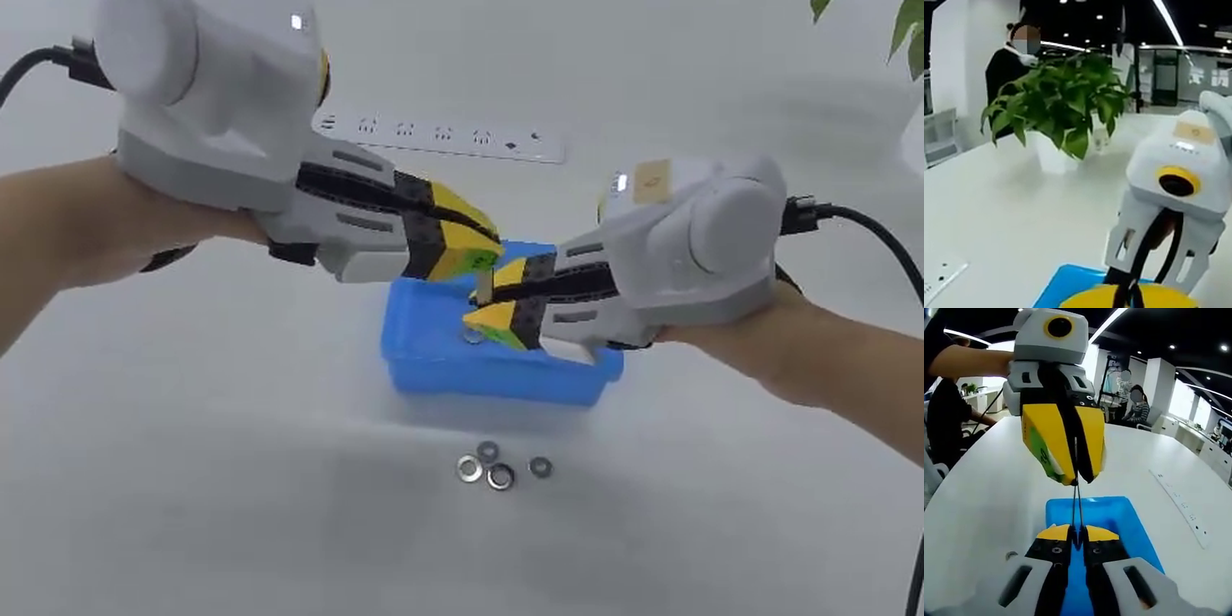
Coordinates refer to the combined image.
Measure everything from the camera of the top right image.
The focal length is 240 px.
What is the depth value of the potted plant near (x=1059, y=109)?
A) 26.8 centimeters
B) 56.7 centimeters

B

What distance separates the point at (x=955, y=301) from the camera?
A) 50.9 centimeters
B) 6.5 centimeters
C) 12.8 centimeters
D) 25.6 centimeters

D

For this image, determine the depth of the point at (x=1133, y=190).
A) 30.8 centimeters
B) 17.7 centimeters

B

How far from the point at (x=1118, y=269) is the potted plant near (x=1059, y=109)?
A) 32.5 centimeters
B) 45.8 centimeters

B

Work out how far the point at (x=1125, y=173) is from the camera's viewpoint.
A) 185.5 centimeters
B) 64.4 centimeters
C) 314.7 centimeters
D) 109.3 centimeters

B

Estimate how far the point at (x=1125, y=173) lies from the point at (x=977, y=222) in the physical scene.
A) 40.0 centimeters
B) 28.3 centimeters

A

Distance of the point at (x=1136, y=80) from the lens?
A) 384.3 centimeters
B) 192.5 centimeters

B

In the actual world, the point at (x=1136, y=80) is how far from the point at (x=955, y=301)?
A) 289.1 centimeters
B) 197.4 centimeters

B

